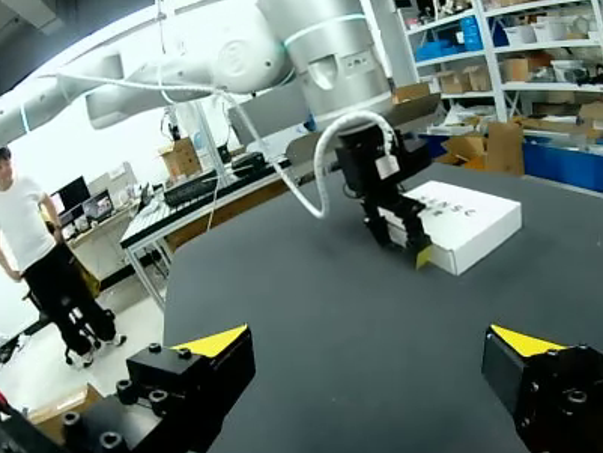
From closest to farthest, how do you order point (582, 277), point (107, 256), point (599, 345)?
point (599, 345) → point (582, 277) → point (107, 256)

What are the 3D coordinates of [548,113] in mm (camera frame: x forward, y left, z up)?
(2175, -2257, 1098)

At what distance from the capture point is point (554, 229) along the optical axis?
1.073 feet

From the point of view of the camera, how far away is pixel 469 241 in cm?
33.9

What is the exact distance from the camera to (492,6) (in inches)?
77.08

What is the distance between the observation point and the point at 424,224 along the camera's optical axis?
1.368 feet

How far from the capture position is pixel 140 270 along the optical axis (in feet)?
4.728

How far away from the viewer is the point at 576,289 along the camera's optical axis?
9.06 inches

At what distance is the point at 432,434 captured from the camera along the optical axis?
0.190 m

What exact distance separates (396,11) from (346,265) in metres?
3.926

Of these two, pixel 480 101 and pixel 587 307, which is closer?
pixel 587 307

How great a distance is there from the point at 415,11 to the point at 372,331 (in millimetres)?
4230

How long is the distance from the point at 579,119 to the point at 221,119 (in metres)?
3.386

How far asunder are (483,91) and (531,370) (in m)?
3.263

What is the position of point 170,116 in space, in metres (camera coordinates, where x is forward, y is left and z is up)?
(2.398, 1.136, 0.889)

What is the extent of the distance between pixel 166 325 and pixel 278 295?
21.4 cm

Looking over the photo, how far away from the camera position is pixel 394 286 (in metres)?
0.373

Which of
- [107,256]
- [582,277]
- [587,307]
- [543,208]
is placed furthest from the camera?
[107,256]

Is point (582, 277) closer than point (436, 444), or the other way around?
point (436, 444)

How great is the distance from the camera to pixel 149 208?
1.786 m

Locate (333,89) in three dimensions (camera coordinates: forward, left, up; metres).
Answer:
(0.307, -0.028, 0.141)

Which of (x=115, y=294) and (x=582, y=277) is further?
(x=115, y=294)

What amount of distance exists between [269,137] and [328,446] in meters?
2.808
